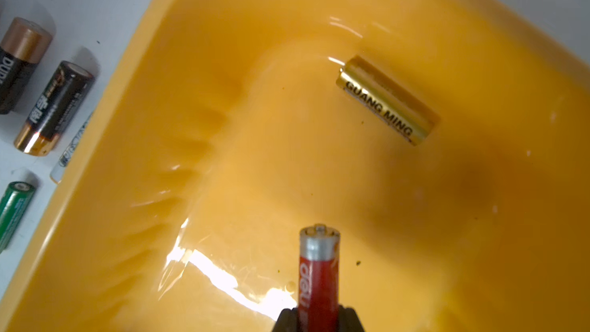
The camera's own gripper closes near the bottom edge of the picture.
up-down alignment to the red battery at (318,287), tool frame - 2.1 centimetres up
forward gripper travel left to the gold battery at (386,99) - 5.8 centimetres
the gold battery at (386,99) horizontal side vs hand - Right
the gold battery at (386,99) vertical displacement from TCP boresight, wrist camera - 6.0 centimetres up
